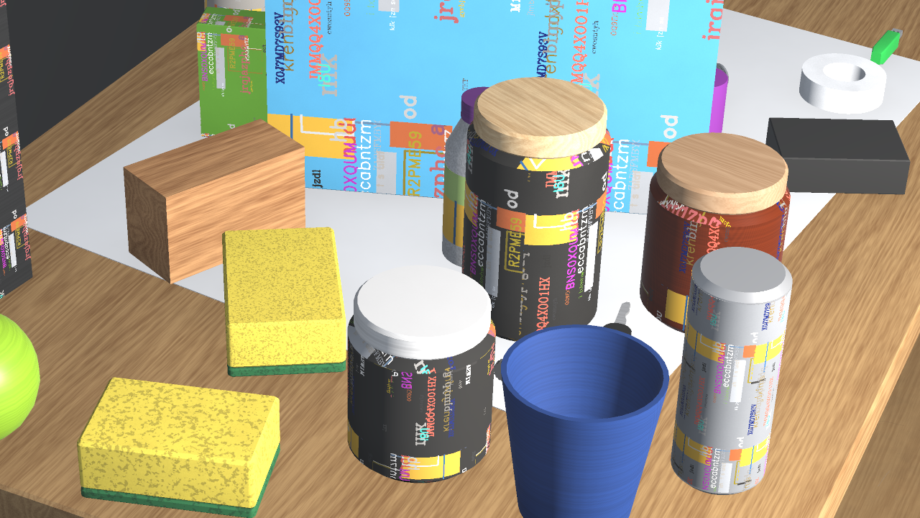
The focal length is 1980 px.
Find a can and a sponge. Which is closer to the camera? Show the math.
Can: pixel (730, 369), depth ~ 104.7 cm
Sponge: pixel (283, 302), depth ~ 117.7 cm
Compare the depths: 104.7 < 117.7
Closer to the camera: can
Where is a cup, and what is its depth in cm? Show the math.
Location: (578, 449)
Edge pixels: (507, 421), (657, 421)
Size in pixels = 657 - 507 = 150 px
Physical size ~ 7.8 cm
Distance from the camera = focal length * physical size / size in pixels = 1980 * 7.8 / 150 = 103.0 cm
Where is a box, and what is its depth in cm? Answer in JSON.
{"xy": [840, 155], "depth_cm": 137.4}
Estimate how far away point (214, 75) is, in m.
1.395
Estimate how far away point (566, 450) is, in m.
1.015
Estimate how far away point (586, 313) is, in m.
1.217
